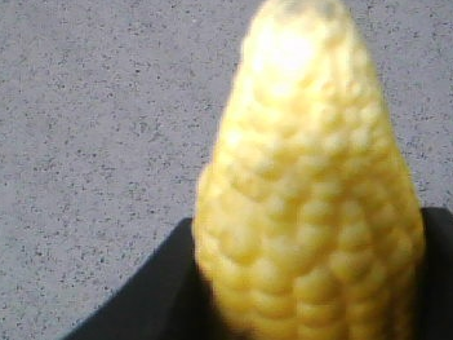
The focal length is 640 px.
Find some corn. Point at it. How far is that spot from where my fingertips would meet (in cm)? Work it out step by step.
Where the fingertips would meet: pixel (310, 254), depth ≈ 12.0 cm
Corn: pixel (309, 224), depth ≈ 8.9 cm
Ahead = object depth − fingertip depth = 8.9 − 12.0 = -3.1 cm
Right of the fingertips ≈ 0.0 cm
Down from the fingertips ≈ -1.2 cm
Distance = √(ahead² + right² + down²) = √((-3.1)² + 0.0² + (-1.2)²) = 3.3 cm
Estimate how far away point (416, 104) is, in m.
0.468
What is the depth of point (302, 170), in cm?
8.8
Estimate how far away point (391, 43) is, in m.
0.500
